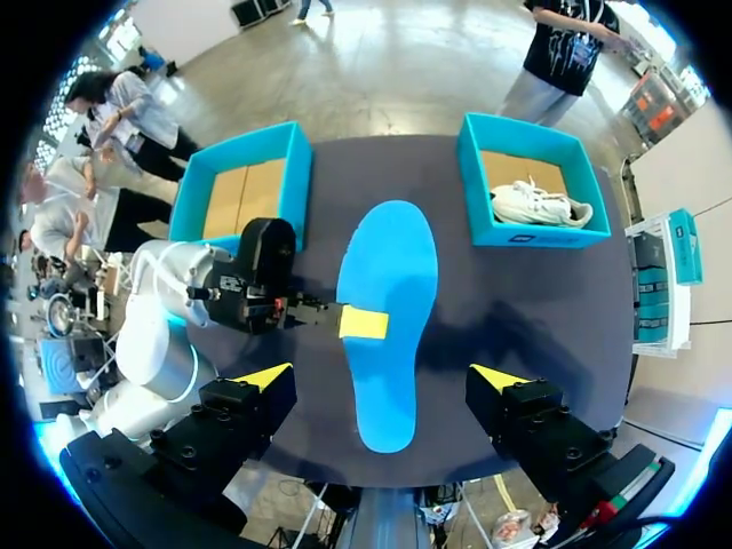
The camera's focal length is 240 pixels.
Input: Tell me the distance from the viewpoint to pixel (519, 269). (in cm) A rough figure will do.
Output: 53 centimeters
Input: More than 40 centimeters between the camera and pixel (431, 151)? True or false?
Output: true
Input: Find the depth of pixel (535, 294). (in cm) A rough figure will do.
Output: 52 centimeters
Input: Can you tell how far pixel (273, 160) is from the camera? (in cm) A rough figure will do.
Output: 60 centimeters
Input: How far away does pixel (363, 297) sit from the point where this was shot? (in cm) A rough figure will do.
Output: 21 centimeters
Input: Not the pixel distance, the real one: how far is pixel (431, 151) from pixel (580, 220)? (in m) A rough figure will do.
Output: 0.44 meters
